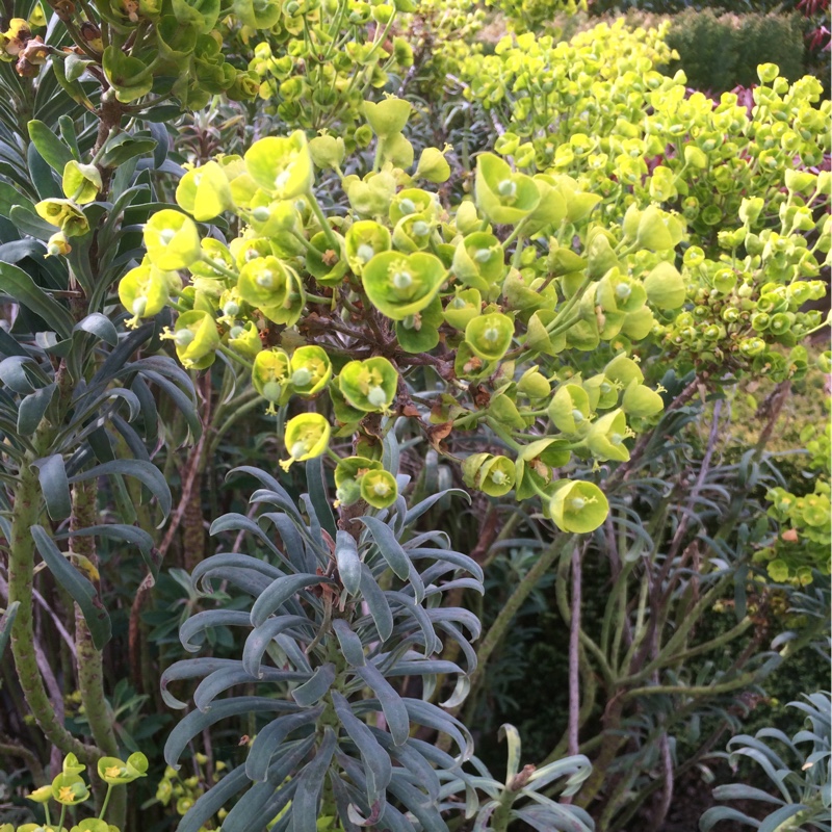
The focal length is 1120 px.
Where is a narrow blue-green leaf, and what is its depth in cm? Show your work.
Location: (214, 718)
Endpoints: (164, 744), (293, 703)
Apparent size = √((293 − 164)² + (744 − 703)²) = 135 px
True size ≈ 4.0 cm
Distance from the camera = focal length × true size / apparent size = 1120 × 4.0 / 135 = 33.2 cm
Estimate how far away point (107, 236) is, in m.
0.332
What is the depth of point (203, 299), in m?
0.274
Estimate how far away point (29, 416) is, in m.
0.318
